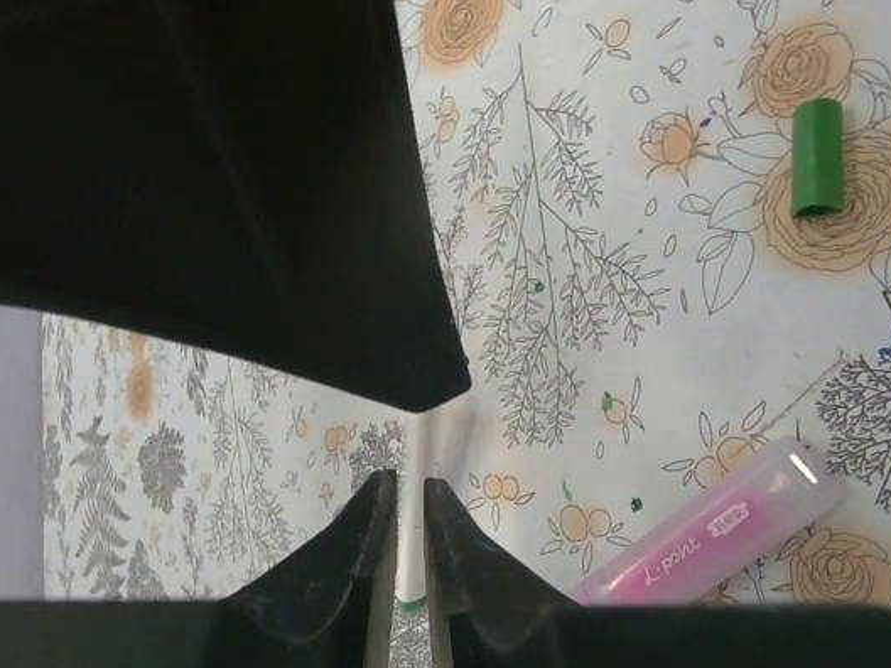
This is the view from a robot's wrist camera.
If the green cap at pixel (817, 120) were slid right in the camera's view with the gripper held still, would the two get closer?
No

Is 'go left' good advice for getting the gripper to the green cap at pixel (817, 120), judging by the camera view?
No

